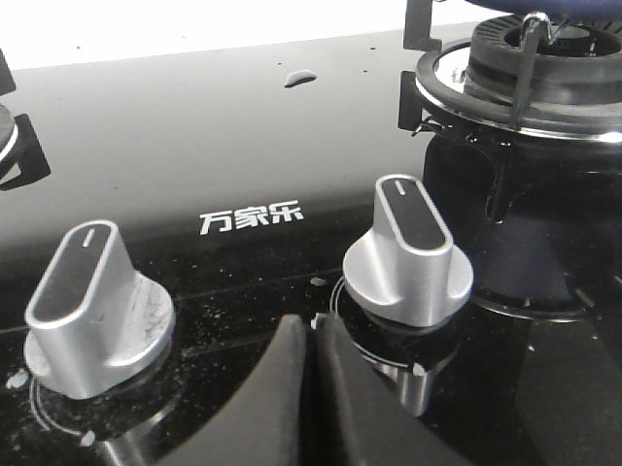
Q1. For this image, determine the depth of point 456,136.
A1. The camera sees point 456,136 at a depth of 27.5 cm.

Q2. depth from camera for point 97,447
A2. Relative to the camera, point 97,447 sits at a depth of 13.4 cm.

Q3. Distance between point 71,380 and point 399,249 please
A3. From point 71,380 to point 399,249 it is 9.5 cm.

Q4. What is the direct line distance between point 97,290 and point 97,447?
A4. The direct distance between point 97,290 and point 97,447 works out to 4.5 cm.

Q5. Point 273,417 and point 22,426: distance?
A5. Between point 273,417 and point 22,426, the distance is 11.6 cm.

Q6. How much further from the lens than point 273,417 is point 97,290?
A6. Relative to the camera, point 97,290 is deeper than point 273,417 by 6.3 cm.

